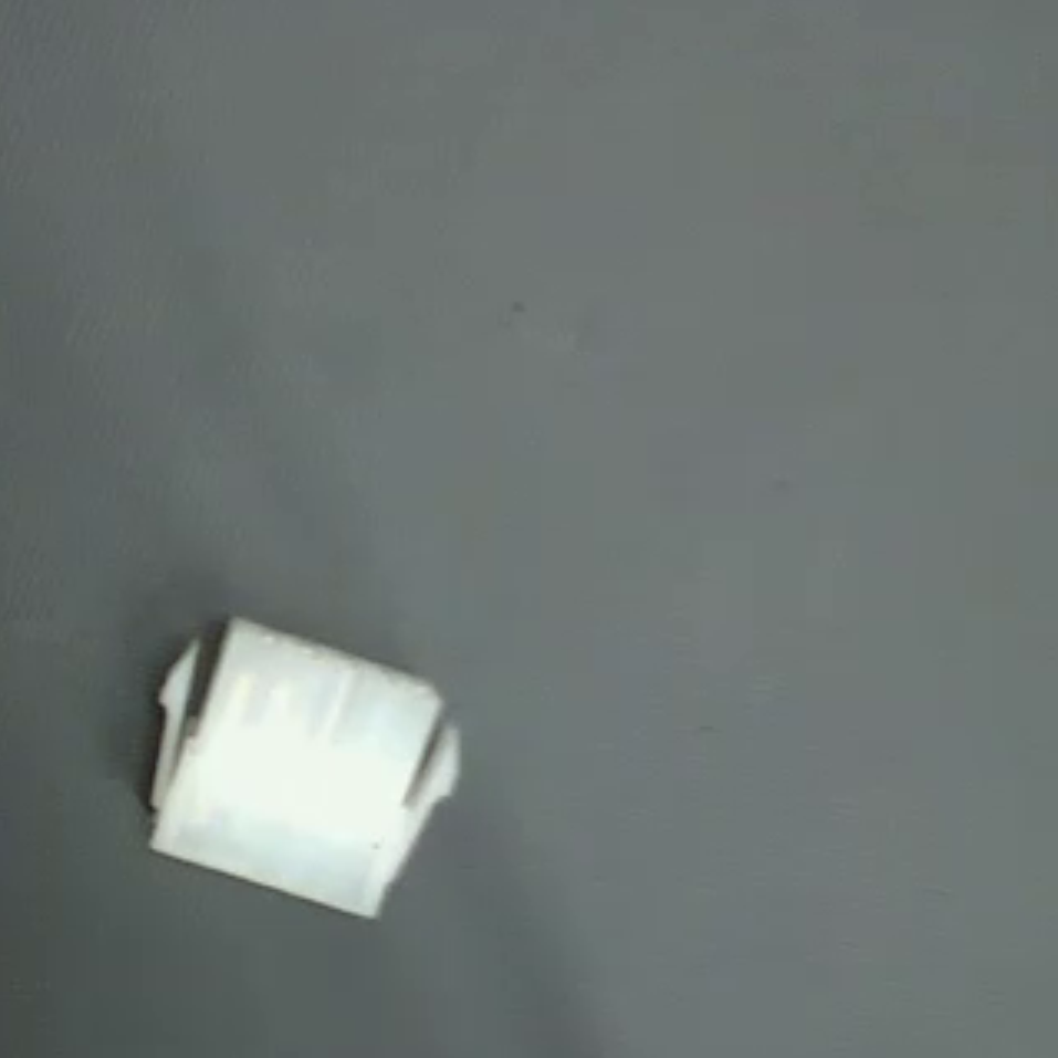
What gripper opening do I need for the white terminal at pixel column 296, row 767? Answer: ~3.0 centimeters
